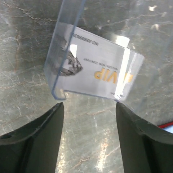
Question: How far must the arm move sideways so the gripper is aligned with the credit card at (98, 66), in cm? Number only. Positive means right.
Answer: +0.9

Question: How much reach is still needed along the approach axis to get level with the credit card at (98, 66), in cm? Number only.
Answer: 2.7

